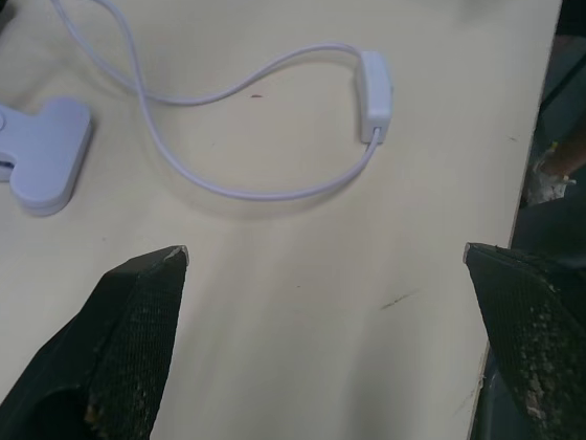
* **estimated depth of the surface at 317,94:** 0.260 m
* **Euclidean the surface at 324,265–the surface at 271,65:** 0.148 m
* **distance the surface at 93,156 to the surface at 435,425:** 0.218 m
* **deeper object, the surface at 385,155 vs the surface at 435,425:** the surface at 385,155
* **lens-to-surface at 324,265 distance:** 0.198 m
